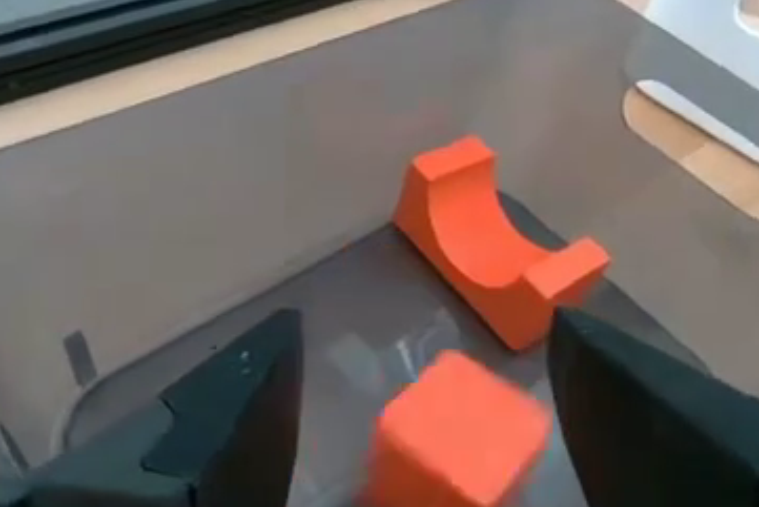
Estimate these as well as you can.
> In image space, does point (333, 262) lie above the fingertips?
yes
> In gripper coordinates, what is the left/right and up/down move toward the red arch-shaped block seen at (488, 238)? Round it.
right 3 cm; down 2 cm
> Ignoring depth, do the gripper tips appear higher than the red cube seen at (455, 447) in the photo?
yes
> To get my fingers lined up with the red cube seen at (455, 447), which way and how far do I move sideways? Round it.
right 1 cm
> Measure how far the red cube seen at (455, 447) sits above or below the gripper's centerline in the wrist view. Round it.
down 4 cm
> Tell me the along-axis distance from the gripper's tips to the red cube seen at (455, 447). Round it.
3 cm
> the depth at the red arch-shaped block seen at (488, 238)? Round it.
22 cm
